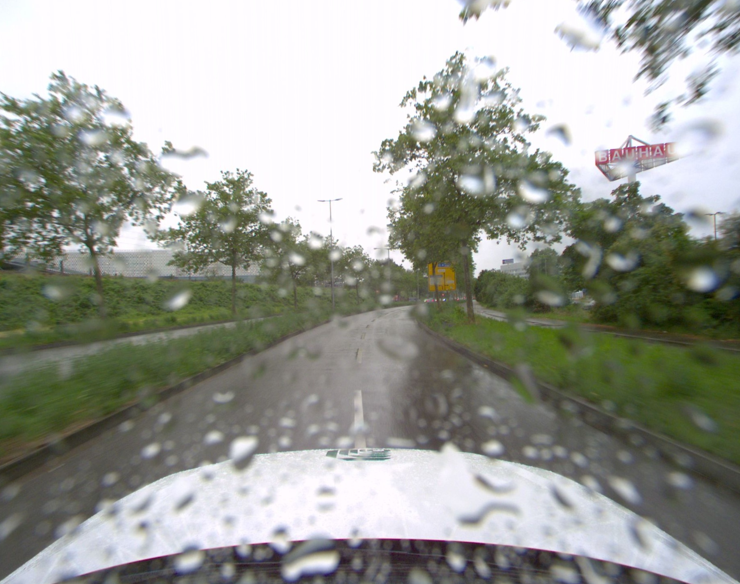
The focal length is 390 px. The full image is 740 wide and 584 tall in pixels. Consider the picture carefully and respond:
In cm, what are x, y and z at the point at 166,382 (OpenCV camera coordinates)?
(-334, 146, 625)

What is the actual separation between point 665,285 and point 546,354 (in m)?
10.3

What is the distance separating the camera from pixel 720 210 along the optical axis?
1319 centimetres

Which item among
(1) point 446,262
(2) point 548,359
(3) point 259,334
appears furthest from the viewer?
(1) point 446,262

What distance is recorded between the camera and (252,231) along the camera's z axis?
110ft

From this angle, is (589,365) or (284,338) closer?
(589,365)

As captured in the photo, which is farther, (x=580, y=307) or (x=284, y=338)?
(x=580, y=307)

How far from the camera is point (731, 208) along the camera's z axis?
12.8m

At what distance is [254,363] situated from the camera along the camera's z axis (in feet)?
30.9

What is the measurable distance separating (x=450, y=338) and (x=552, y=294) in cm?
1817

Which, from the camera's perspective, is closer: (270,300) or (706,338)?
(706,338)

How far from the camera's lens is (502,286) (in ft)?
138

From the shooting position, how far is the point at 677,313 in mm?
14140

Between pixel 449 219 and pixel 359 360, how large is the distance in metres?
8.67

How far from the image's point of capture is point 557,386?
620 centimetres

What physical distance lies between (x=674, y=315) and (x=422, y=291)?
2765 centimetres

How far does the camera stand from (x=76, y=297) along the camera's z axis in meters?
40.3

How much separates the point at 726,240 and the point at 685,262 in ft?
3.82

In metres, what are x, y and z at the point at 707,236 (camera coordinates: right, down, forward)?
(10.91, -1.79, 13.34)

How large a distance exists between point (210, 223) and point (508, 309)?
26588mm

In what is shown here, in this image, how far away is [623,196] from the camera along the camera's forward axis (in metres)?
28.2

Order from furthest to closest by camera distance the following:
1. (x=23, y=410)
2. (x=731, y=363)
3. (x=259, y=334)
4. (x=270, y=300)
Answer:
(x=270, y=300), (x=259, y=334), (x=731, y=363), (x=23, y=410)

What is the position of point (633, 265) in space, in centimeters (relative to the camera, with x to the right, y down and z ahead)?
(1148, -113, 1784)
